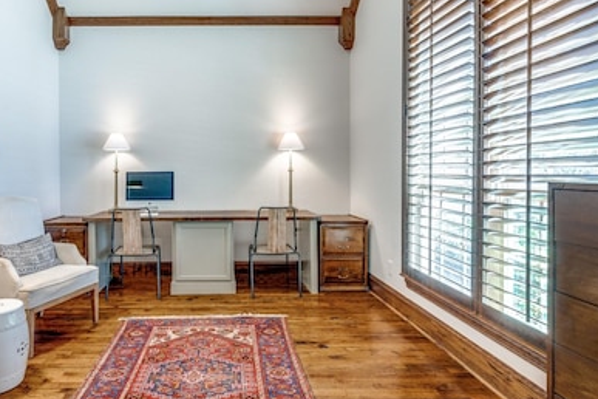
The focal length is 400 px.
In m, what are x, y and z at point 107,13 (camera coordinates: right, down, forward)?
(-2.15, -2.08, 4.07)

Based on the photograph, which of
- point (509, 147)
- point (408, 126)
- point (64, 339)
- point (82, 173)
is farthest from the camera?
point (82, 173)

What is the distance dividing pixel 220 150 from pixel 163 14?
1654mm

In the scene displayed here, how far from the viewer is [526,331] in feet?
7.09

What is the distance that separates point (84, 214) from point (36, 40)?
6.24 ft

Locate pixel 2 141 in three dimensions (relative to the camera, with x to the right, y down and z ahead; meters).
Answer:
(-2.58, -0.50, 3.08)

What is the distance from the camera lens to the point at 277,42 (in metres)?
4.54

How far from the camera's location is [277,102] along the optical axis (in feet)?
15.1

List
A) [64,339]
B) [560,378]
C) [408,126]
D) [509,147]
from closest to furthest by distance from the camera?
[560,378] < [509,147] < [64,339] < [408,126]

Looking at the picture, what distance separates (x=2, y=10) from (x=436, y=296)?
4.13 metres

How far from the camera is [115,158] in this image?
4.27 m

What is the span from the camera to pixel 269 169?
182 inches

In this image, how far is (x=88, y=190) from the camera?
425cm

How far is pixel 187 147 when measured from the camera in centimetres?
442

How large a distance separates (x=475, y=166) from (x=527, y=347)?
3.20 ft

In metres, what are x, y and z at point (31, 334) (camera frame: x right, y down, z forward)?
(-1.77, 0.89, 2.43)

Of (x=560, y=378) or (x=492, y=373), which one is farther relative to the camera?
(x=492, y=373)

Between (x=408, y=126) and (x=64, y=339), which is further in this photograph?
(x=408, y=126)

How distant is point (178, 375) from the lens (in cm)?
230

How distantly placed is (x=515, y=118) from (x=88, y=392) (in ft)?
8.71

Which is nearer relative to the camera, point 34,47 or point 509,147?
point 509,147

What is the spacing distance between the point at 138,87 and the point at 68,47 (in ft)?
2.99

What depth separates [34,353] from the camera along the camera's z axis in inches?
95.8
